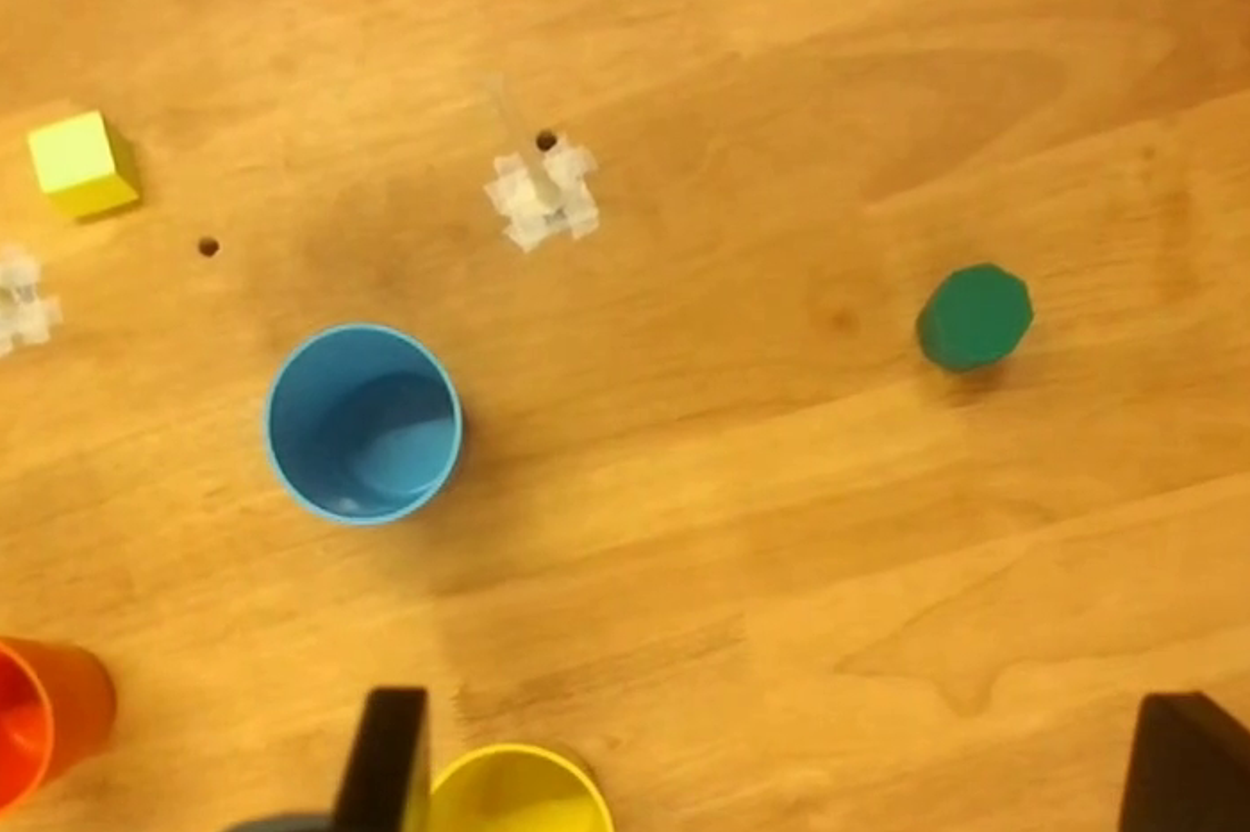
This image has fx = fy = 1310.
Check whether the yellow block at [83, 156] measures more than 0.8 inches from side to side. Yes.
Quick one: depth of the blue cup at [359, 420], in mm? Roughly 582 millimeters.
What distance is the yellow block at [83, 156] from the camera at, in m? Roughly 0.566 meters.
